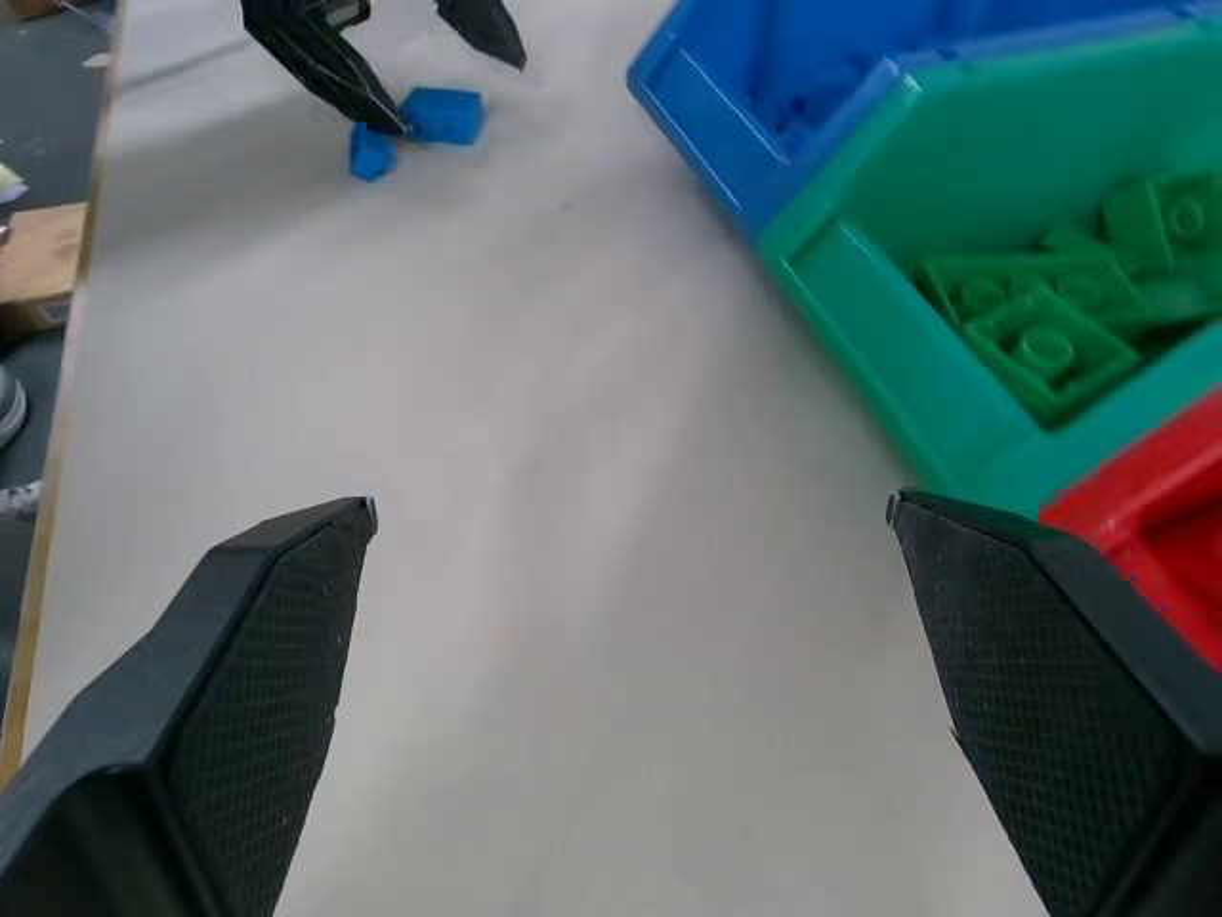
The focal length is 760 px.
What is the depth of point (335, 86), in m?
0.30
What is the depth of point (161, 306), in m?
0.26
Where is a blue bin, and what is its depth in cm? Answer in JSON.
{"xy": [757, 86], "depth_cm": 30.7}
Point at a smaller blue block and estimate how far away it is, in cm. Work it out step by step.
Pixel: (443, 115)
Endpoints: (401, 113), (481, 118)
Size in the image = √((481 - 401)² + (118 - 113)²) = 80 px
Real size ≈ 3.4 cm
Depth = focal length · real size / size in the image = 760 · 3.4 / 80 = 32.3 cm
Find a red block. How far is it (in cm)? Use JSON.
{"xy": [1148, 511], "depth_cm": 15.7}
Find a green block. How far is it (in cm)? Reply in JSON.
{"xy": [1058, 362], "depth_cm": 19.6}
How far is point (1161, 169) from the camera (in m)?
0.26
